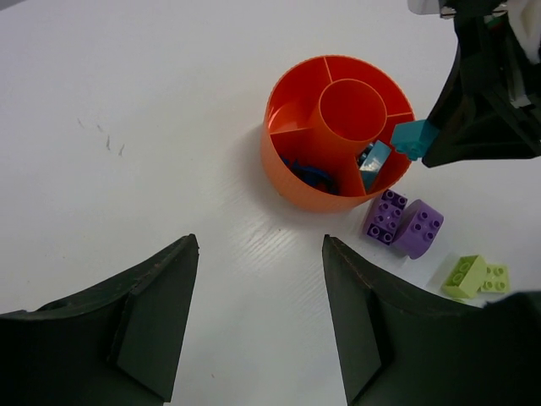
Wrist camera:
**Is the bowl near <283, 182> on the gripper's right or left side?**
Right.

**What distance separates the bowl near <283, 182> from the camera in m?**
0.322 m.

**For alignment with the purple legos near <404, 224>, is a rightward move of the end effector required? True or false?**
True.

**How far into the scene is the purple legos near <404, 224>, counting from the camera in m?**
0.369 m.

